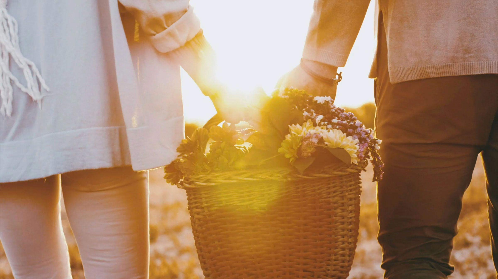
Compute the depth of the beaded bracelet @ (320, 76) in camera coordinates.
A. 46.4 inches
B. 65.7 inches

A

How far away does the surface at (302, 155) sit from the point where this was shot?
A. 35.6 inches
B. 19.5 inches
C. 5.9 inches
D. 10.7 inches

A

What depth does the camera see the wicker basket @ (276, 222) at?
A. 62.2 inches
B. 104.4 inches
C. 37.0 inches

C

